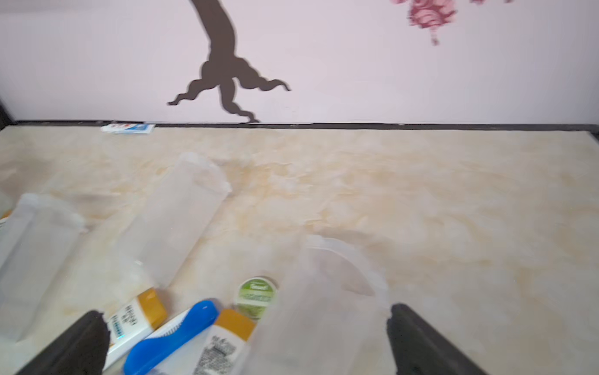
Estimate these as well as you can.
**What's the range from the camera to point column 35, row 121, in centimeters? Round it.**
60 cm.

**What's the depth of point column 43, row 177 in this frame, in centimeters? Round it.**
46 cm.

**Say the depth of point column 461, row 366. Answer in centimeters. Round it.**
8 cm.

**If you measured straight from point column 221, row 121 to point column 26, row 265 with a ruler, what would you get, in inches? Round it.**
15 in.

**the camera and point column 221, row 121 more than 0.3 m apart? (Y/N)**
Y.

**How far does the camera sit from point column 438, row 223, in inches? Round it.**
16 in.

